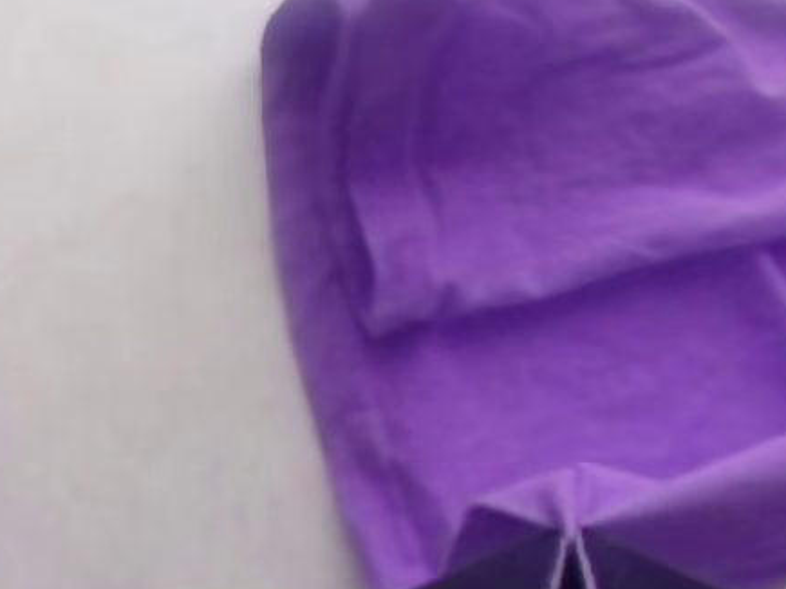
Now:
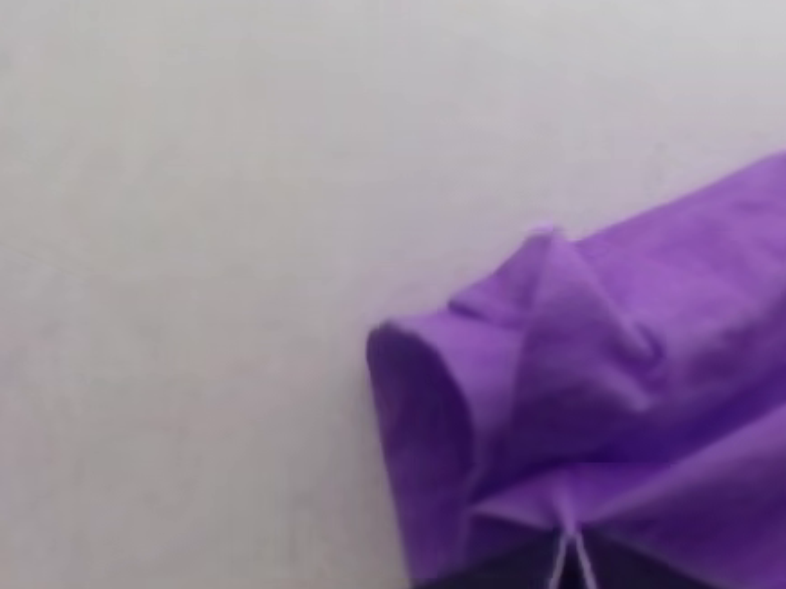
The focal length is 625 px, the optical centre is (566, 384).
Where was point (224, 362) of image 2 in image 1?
[144, 67]
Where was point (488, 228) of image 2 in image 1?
out of view
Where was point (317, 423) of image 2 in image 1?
[211, 108]
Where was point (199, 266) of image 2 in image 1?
[135, 3]
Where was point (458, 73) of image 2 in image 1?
out of view
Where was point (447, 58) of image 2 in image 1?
out of view
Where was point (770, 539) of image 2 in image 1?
[587, 214]
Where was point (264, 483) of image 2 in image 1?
[161, 157]
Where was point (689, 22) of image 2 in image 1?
out of view
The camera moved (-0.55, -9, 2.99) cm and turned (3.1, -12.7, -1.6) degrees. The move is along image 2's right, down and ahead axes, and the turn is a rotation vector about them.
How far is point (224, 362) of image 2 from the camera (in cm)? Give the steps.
In image 1: (144, 67)
Lens distortion: too large to triangulate
Depth by eye ≈ 14.8 cm
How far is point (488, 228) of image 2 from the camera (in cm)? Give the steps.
In image 1: out of view, so can't triangulate
Depth by eye ≈ 16.2 cm
